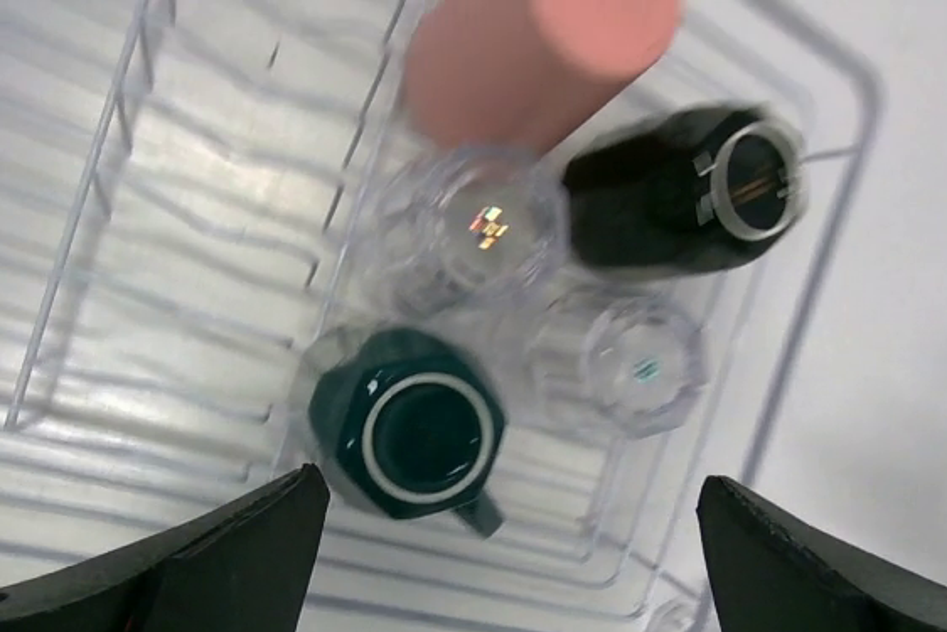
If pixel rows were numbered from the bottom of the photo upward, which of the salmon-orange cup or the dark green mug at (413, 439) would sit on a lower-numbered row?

the dark green mug

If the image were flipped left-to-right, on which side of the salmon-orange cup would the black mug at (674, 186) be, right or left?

left

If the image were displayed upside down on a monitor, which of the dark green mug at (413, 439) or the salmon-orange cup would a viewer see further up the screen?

the dark green mug

